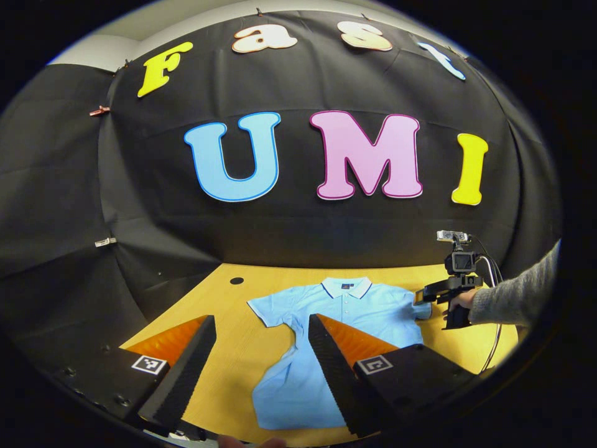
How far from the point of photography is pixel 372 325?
42.3cm

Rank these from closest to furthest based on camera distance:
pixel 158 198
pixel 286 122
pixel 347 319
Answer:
pixel 347 319
pixel 286 122
pixel 158 198

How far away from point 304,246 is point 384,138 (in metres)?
0.505

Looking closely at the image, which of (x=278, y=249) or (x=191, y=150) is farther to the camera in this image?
(x=278, y=249)

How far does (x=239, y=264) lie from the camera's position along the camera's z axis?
2.746 feet

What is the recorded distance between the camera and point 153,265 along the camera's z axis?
0.694 m

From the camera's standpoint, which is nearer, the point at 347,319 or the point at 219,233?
the point at 347,319

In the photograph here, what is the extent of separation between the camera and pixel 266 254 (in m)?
0.777

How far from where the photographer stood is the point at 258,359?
1.127 ft

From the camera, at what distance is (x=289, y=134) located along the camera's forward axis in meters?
0.555

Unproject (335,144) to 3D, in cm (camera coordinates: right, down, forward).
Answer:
(11.9, -27.0, 55.0)

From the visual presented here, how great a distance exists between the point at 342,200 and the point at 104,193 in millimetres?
911

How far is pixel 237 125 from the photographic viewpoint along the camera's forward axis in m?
0.551

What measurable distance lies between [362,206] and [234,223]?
0.455m

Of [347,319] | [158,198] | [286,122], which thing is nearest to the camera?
[347,319]

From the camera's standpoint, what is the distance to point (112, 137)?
49.7 centimetres

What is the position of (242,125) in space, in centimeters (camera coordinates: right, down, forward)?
(-16.4, -36.1, 54.7)

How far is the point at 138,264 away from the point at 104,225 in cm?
25.0

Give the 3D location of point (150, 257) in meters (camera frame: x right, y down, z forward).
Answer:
(-0.636, 0.169, 0.677)

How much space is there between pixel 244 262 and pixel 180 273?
327mm

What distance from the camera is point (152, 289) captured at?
2.221ft

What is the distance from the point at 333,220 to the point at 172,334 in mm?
604
